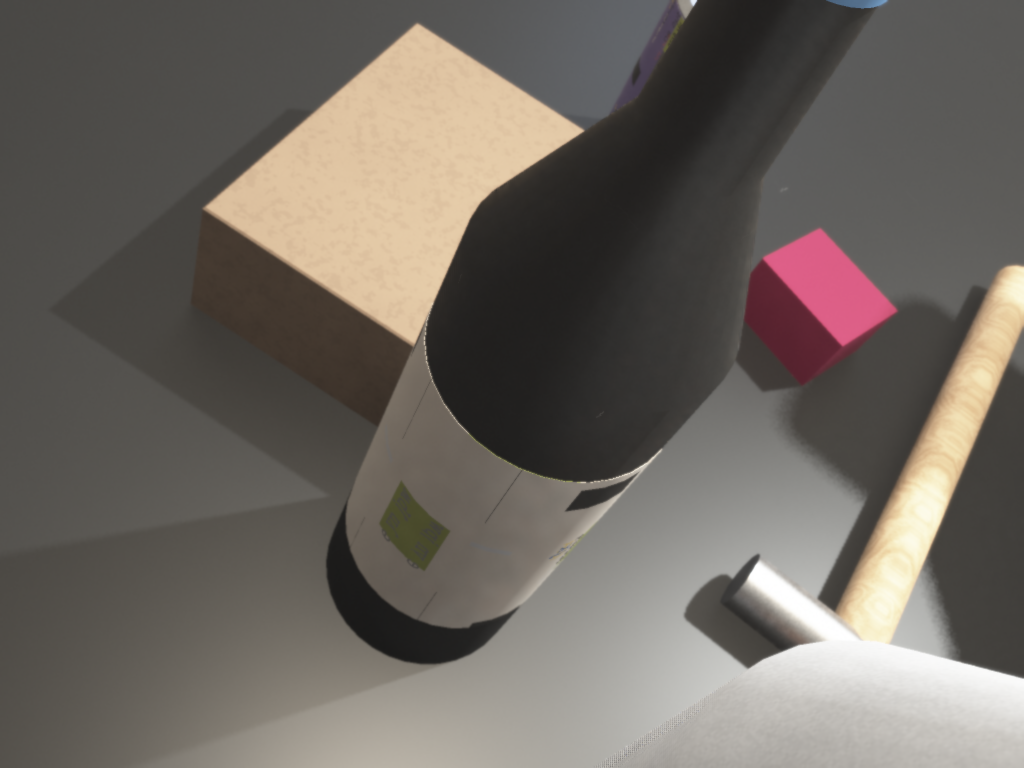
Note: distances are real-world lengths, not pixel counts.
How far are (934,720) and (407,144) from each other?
35.9 cm

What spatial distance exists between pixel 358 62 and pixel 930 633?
403 millimetres

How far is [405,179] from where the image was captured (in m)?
0.433

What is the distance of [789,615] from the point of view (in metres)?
0.424

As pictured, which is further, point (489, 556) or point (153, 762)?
point (153, 762)

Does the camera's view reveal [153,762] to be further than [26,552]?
No

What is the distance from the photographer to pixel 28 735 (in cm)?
33.4

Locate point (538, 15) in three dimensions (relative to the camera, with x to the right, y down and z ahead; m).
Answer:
(0.016, -0.223, 0.629)

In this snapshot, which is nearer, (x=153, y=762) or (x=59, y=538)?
(x=153, y=762)

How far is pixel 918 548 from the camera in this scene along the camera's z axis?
1.526ft

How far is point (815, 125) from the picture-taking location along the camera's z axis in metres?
0.661

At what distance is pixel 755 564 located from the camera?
1.418 feet

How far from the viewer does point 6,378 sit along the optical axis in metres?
0.396

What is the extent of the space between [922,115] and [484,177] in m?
0.402

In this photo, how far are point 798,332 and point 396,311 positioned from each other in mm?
225

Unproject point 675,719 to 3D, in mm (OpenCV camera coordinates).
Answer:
(27, 55, 172)

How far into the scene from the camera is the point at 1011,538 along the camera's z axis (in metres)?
0.522
